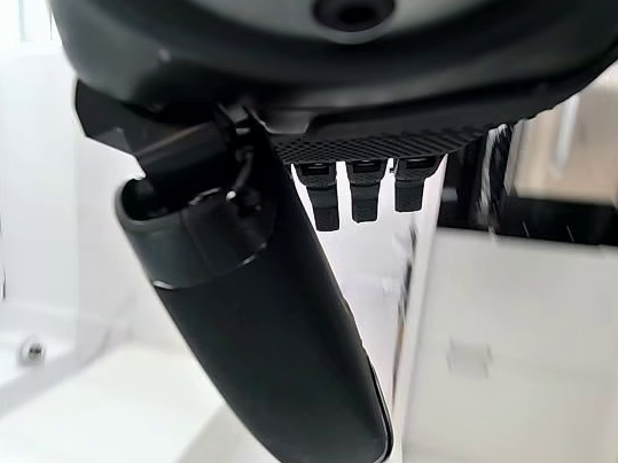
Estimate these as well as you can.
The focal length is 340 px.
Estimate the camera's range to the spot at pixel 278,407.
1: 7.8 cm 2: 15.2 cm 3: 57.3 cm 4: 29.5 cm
1

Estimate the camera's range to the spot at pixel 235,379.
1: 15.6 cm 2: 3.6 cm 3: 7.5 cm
3

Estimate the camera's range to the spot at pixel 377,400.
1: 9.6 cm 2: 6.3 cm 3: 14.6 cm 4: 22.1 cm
1

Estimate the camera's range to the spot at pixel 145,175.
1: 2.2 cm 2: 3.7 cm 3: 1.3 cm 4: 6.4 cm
4

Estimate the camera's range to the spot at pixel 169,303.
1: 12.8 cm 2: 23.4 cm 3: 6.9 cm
3

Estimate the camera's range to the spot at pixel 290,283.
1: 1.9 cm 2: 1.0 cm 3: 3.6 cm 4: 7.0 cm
4

